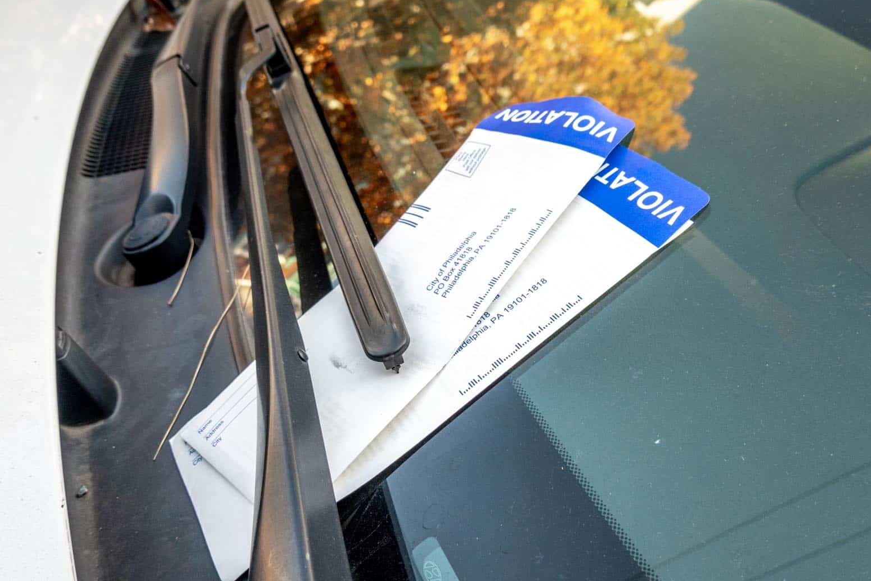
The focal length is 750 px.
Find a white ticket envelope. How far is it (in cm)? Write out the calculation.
Pixel: (530, 302)
Edge pixels: (211, 549), (679, 180)
Size in pixels = sqrt((679 - 211)^2 + (549 - 180)^2) = 596 px
Physical size: about 21.0 cm
Depth = focal length * physical size / size in pixels = 750 * 21.0 / 596 = 26.4 cm
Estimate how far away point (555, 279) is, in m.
0.266
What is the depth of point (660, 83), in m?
0.324
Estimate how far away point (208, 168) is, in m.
0.364
